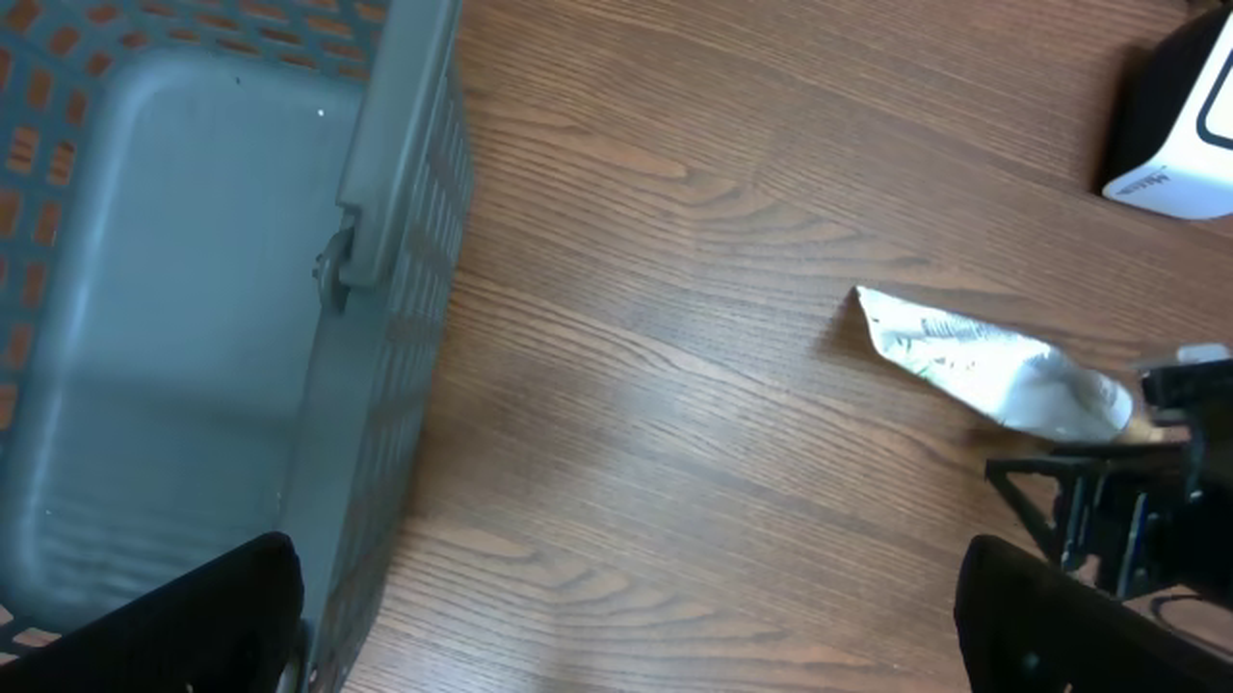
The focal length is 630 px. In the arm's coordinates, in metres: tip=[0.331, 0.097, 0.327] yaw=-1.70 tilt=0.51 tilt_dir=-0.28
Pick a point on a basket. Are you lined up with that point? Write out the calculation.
Basket: pixel (237, 166)
Spot straight below the gripper: (576, 419)
Error right in the image ~ -0.223 m
Error up in the image ~ 0.164 m
Image right, in the arm's axes = (cos(yaw), sin(yaw)) = (cos(-1.70), sin(-1.70)) = (-0.129, -0.992)
Image up, in the arm's axes = (-sin(yaw), cos(yaw)) = (0.992, -0.129)
Move = error right * image right + error up * image up = -0.223 * (-0.129, -0.992) + 0.164 * (0.992, -0.129) = (0.191, 0.200) m
Target = tip + move = (0.331, 0.097) + (0.191, 0.200) = (0.522, 0.297) m
Length of the move = sqrt(0.191**2 + 0.200**2) = 0.277 m
Lined up (within 0.02 m)? 0.277 >= 0.02, so no
